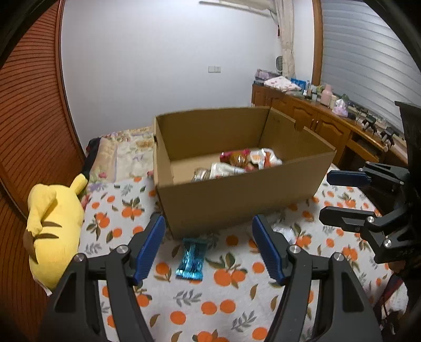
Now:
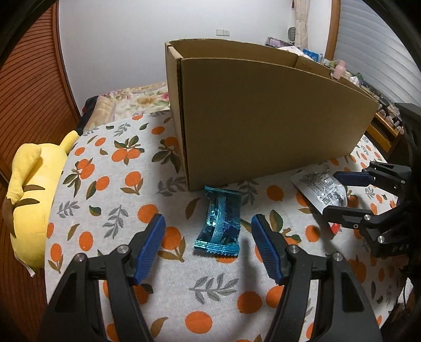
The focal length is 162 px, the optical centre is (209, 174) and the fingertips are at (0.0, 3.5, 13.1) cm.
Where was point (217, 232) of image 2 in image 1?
[188, 266]
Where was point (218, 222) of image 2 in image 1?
[189, 260]
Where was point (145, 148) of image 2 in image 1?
[144, 208]
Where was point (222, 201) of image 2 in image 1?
[193, 248]
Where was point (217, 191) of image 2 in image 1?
[190, 241]
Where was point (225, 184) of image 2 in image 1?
[198, 235]
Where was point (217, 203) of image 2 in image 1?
[189, 249]
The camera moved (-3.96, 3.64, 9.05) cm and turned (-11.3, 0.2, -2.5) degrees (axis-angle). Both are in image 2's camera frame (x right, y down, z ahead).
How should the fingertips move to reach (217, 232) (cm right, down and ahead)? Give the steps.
Match in image 1: (188, 266)
Lens distortion: too large to triangulate
Depth ≈ 12.0 cm
Right of the camera ≈ 0.6 cm
Down from the camera ≈ 4.5 cm
Offset = (right, down, depth) − fingertips = (0.6, 4.5, 12.0) − (0.0, 3.5, 13.1) = (0.6, 1.0, -1.1) cm
If I closed now, would that point be between the fingertips? yes
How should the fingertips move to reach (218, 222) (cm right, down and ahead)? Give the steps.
Match in image 1: (189, 260)
Lens distortion: too large to triangulate
Depth ≈ 12.3 cm
Right of the camera ≈ 0.7 cm
Down from the camera ≈ 3.8 cm
Offset = (right, down, depth) − fingertips = (0.7, 3.8, 12.3) − (0.0, 3.5, 13.1) = (0.7, 0.3, -0.8) cm
If I closed now, would that point be between the fingertips? yes
